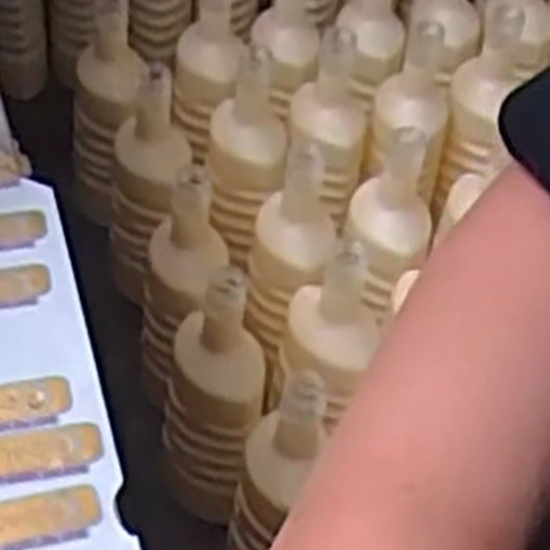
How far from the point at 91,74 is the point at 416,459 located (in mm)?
918

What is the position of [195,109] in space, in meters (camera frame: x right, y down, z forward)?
(-0.083, -0.169, 1.244)

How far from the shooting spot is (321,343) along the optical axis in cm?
91.6

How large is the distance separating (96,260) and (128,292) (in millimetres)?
43

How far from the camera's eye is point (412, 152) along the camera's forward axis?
1.02 m

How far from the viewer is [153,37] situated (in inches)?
58.94

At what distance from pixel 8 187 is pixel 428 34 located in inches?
27.50

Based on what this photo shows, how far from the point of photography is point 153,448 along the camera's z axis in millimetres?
1051

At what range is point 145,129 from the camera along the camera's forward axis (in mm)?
1084

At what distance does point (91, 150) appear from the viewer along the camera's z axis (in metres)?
1.22

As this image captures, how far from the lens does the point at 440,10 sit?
4.102ft

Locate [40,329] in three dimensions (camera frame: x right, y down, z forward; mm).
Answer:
(-96, 22, 484)

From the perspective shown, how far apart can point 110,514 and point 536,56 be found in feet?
3.01

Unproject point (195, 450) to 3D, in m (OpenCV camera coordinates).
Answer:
(-0.064, 0.142, 0.965)

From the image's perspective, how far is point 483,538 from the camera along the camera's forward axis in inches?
11.12

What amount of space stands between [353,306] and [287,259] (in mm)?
99

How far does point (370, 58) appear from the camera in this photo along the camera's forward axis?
1.24 meters

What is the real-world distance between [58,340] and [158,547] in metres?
0.57
